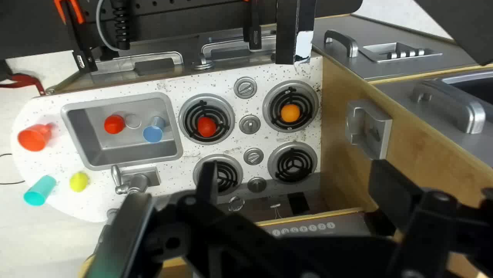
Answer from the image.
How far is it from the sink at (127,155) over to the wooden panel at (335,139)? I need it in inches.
The distance is about 20.7 inches.
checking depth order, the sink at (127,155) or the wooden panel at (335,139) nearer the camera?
Closer: the wooden panel
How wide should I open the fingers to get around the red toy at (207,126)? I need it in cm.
Somewhere near 4.7 centimetres.
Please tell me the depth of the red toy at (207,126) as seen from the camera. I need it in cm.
65.2 centimetres, roughly.
